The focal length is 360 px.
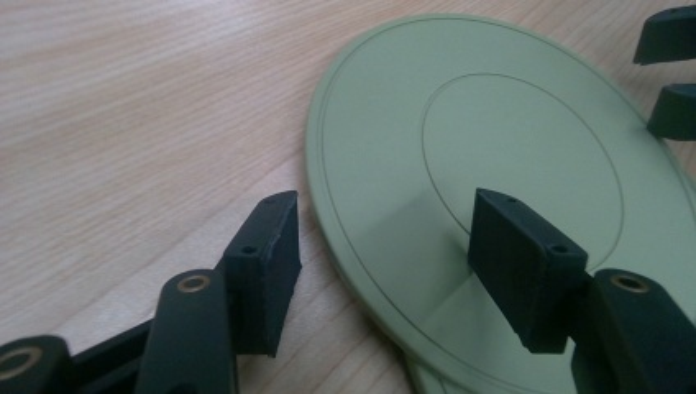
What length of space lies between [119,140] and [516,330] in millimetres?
121

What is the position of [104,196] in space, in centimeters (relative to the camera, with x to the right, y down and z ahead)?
(-7.1, 0.0, 10.3)

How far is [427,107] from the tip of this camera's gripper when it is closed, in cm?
4.5

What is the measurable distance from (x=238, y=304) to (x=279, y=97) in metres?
0.087

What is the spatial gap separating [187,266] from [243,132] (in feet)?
0.159

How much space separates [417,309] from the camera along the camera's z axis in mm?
101

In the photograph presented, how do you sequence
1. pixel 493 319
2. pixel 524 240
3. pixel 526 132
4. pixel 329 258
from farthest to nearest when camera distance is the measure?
pixel 526 132 → pixel 329 258 → pixel 493 319 → pixel 524 240

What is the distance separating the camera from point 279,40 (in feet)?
0.473

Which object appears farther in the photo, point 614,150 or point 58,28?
point 614,150

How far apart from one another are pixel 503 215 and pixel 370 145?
0.184 feet

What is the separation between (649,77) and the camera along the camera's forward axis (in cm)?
20.3

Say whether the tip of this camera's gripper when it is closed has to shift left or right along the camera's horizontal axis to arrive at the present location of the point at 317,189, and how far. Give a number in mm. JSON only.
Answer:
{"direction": "left", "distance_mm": 19}

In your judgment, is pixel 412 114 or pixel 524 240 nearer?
pixel 524 240

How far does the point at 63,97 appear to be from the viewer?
0.112 m

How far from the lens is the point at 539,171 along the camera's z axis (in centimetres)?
12.5

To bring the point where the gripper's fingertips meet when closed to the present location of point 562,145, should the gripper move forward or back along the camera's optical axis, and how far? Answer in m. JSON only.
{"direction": "forward", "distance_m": 0.025}

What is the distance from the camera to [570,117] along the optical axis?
15.1 centimetres

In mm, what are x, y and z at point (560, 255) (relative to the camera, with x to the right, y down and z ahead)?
(37, 10, 62)

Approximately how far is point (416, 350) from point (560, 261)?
4.9 cm

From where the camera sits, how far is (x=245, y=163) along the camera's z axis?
118mm

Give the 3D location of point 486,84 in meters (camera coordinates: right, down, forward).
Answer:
(0.058, -0.047, 0.148)

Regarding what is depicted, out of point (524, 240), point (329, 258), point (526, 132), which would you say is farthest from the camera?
point (526, 132)

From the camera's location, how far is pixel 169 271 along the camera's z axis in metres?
0.099

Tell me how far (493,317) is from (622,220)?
0.251 feet

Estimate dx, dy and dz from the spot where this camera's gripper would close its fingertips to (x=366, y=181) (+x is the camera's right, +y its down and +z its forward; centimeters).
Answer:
(-0.4, -1.3, 0.2)

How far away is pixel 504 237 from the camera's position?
0.253 feet

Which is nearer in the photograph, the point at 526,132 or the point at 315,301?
the point at 315,301
